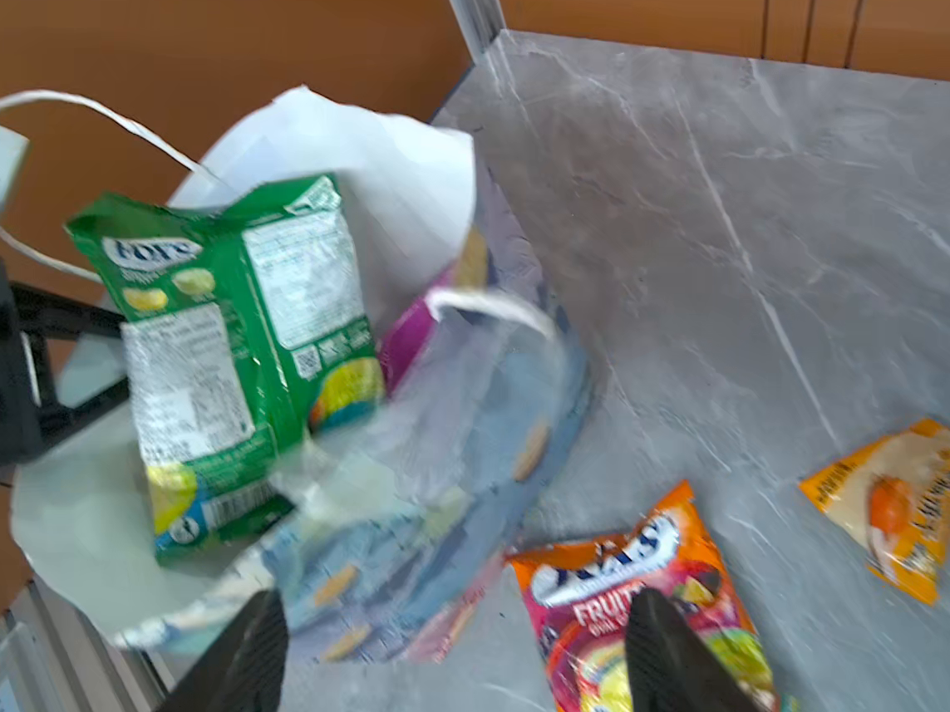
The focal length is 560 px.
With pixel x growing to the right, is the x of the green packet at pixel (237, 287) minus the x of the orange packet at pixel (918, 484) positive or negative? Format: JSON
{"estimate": "negative"}

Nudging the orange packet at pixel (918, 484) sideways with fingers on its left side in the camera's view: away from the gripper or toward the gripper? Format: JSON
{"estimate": "away from the gripper"}

